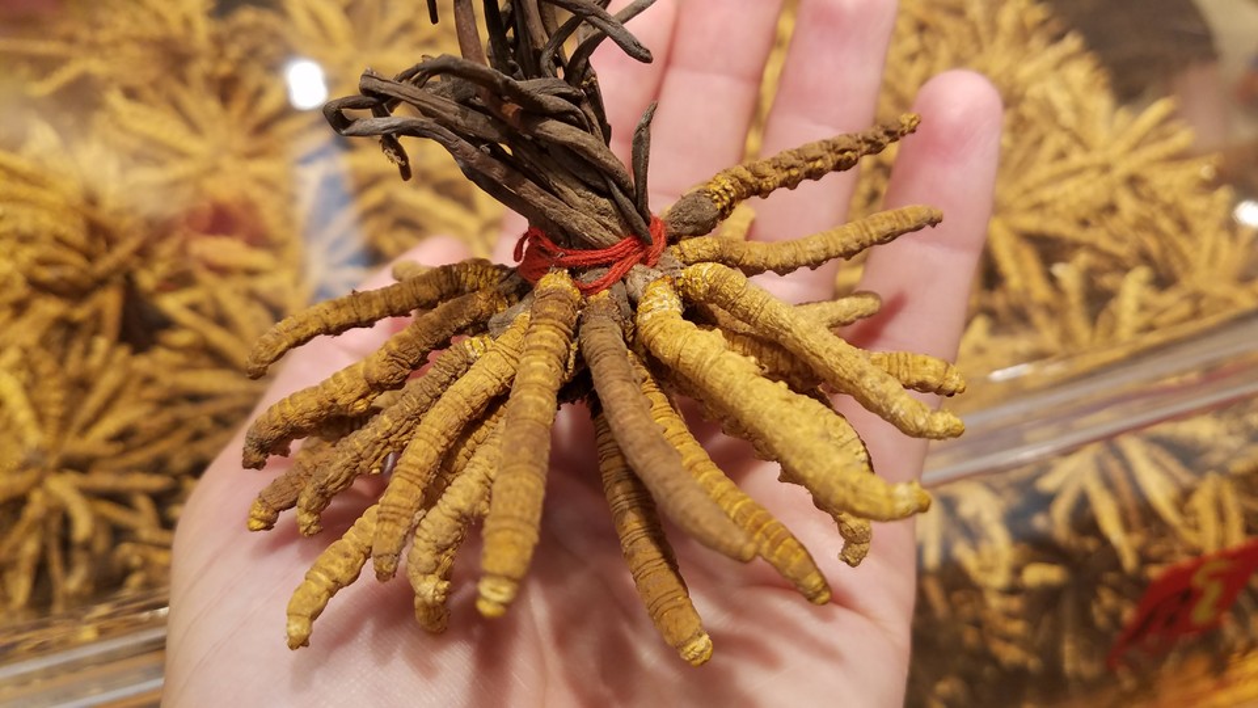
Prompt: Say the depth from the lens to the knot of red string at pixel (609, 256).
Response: Estimated at 14.2 centimeters.

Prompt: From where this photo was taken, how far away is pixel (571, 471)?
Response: 17.8 centimeters from the camera.

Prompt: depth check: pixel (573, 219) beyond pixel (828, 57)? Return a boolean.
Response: false

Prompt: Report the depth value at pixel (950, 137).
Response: Pixel (950, 137) sits about 18.1 centimeters away.

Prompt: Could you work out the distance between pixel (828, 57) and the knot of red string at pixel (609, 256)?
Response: Approximately 7.2 centimeters.

